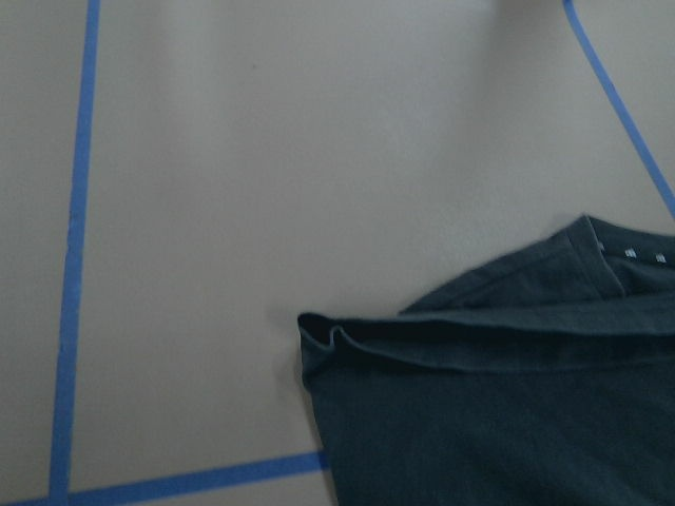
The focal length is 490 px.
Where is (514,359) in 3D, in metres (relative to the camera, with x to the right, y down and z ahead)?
(0.101, 0.060, 0.282)

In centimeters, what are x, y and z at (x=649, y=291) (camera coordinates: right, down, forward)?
(19.6, 2.2, 30.8)

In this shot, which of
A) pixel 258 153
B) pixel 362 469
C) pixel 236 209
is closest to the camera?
pixel 362 469

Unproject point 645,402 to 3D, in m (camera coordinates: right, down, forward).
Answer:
(0.176, 0.084, 0.279)

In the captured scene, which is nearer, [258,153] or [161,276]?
[161,276]

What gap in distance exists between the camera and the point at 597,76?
398 millimetres

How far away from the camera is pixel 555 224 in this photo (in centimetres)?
33.2

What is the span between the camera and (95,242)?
11.75 inches

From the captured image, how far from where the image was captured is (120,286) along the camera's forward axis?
0.945 feet

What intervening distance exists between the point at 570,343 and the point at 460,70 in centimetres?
22.6

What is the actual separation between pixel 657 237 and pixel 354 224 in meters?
0.203

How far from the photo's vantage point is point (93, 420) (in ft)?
0.838

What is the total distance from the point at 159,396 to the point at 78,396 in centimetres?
4.2

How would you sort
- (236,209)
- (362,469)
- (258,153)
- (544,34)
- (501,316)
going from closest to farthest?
(362,469) → (501,316) → (236,209) → (258,153) → (544,34)

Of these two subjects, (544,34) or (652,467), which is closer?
(652,467)

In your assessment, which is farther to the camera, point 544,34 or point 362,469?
point 544,34

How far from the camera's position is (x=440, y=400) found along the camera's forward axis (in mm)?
269

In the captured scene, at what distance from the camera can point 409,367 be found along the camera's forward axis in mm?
276

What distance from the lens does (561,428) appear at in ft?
0.876

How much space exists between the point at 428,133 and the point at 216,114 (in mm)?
153

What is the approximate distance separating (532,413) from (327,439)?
0.371ft

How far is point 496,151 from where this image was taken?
35.5cm

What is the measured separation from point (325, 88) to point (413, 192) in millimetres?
109
